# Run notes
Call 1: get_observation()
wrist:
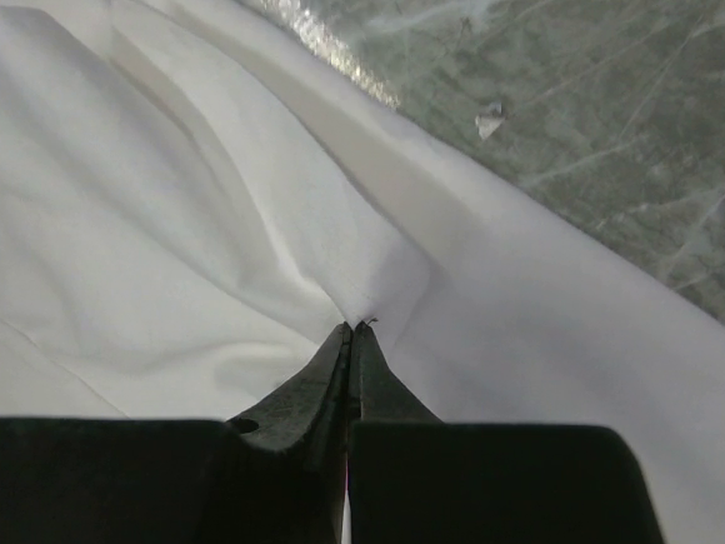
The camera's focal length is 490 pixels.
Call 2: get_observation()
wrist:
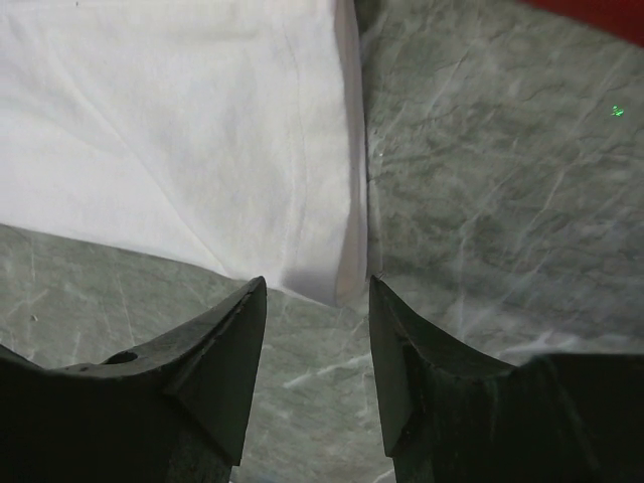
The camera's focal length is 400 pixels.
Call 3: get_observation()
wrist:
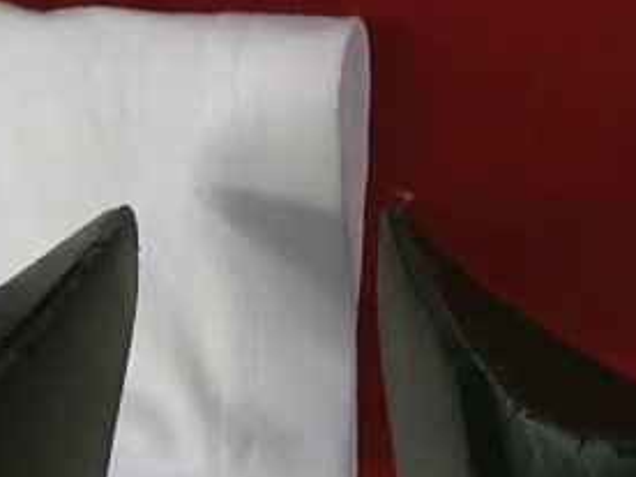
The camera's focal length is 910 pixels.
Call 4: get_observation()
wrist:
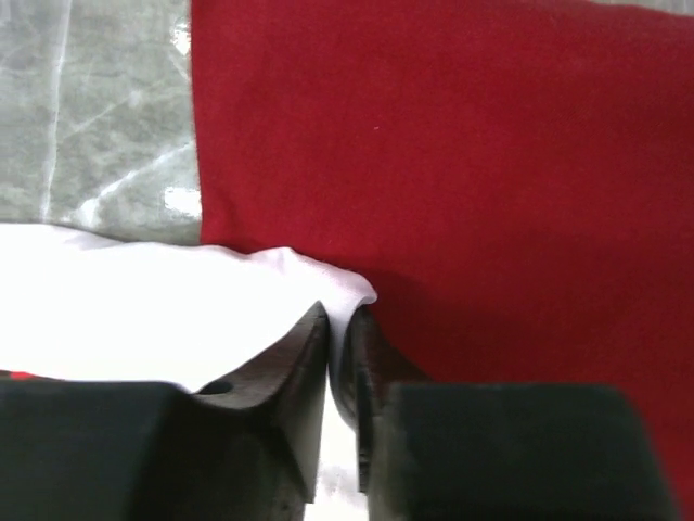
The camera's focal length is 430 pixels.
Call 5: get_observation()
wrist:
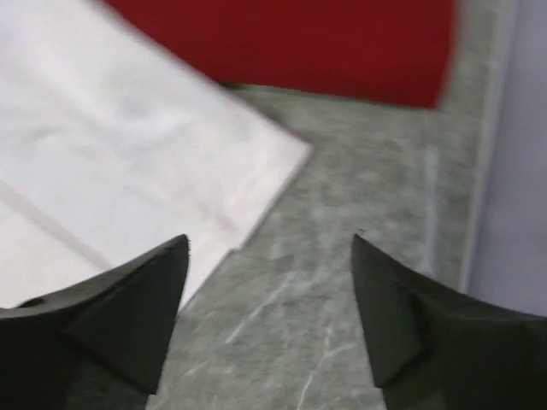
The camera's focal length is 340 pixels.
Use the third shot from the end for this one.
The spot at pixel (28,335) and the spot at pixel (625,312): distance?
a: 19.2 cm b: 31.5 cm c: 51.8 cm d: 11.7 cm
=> d
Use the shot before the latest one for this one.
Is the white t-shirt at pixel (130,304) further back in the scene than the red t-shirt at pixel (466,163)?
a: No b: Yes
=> b
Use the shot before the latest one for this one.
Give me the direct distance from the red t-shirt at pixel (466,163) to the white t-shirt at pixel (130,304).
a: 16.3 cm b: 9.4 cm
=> a
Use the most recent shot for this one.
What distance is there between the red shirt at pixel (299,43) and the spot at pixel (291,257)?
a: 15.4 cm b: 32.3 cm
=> a
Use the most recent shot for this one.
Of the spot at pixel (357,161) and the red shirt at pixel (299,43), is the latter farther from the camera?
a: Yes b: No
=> b
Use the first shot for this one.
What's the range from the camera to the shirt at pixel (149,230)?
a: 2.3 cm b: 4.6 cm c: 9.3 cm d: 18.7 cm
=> d
